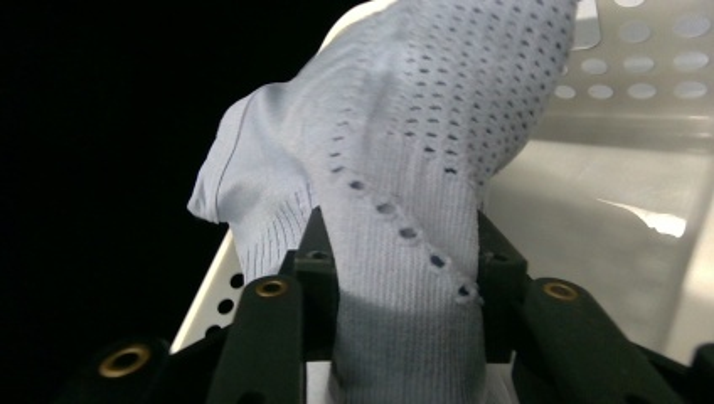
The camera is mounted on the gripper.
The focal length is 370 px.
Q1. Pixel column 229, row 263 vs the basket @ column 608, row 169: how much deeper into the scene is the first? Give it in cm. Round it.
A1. 3

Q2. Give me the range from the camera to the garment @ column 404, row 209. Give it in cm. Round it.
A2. 7

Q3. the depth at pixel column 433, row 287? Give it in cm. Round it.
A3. 7

